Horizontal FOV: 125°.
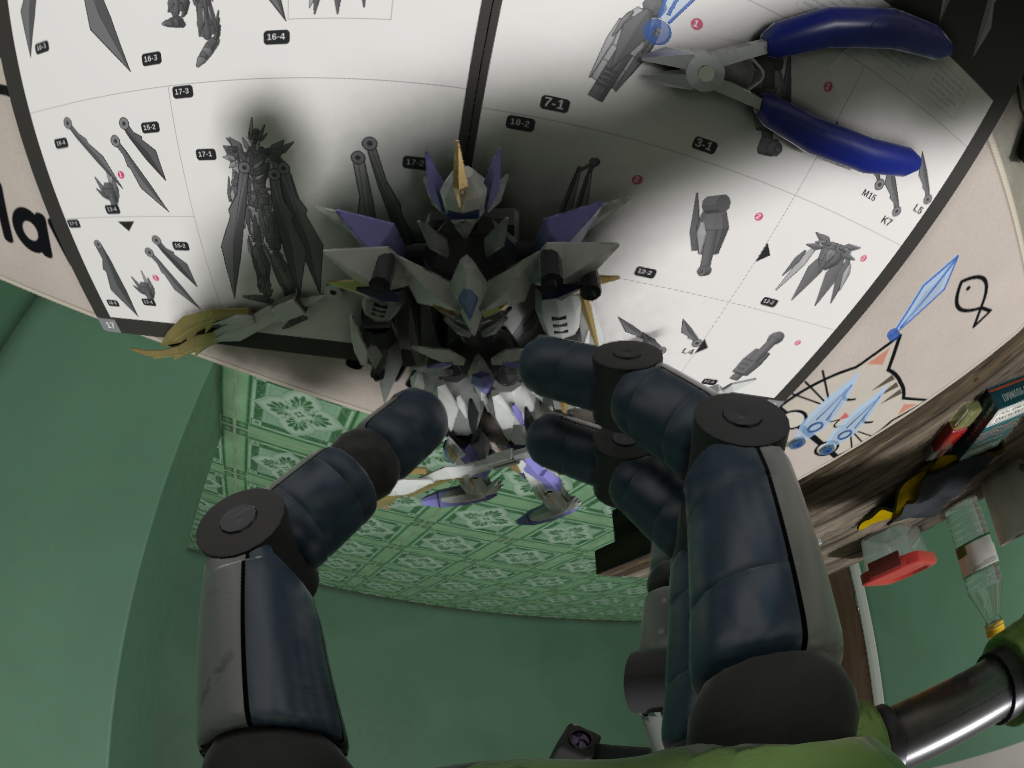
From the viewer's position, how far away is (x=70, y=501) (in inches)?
15.76

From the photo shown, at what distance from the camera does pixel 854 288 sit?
0.168 metres

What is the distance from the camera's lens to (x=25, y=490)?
1.192ft

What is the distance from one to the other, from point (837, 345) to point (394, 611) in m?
2.226

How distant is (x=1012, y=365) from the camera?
21.2 cm

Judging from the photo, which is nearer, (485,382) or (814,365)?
(485,382)

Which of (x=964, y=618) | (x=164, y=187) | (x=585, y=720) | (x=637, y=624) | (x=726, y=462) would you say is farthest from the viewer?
(x=637, y=624)

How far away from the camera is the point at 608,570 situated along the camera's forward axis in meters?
0.516

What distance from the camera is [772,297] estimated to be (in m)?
0.175

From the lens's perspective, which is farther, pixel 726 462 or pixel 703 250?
pixel 703 250

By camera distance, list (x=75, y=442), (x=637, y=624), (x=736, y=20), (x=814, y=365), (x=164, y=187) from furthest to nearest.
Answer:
(x=637, y=624), (x=75, y=442), (x=814, y=365), (x=164, y=187), (x=736, y=20)

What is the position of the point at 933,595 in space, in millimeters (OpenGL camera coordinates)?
(1818, -912, -1296)

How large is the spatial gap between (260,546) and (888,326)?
0.900ft

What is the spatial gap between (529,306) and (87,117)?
0.631ft

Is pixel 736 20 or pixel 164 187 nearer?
pixel 736 20

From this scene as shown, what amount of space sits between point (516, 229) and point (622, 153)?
0.137ft

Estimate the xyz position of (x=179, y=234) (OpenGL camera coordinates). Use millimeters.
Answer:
(-132, 59, -147)

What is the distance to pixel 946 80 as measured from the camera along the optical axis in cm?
8.7

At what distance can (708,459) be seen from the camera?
6.8 centimetres

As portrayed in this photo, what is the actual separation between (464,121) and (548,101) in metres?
0.025

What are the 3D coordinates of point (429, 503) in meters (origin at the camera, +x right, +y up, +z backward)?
(-0.054, -0.079, -0.299)

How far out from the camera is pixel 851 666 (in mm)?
1510

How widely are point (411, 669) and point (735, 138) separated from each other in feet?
7.561
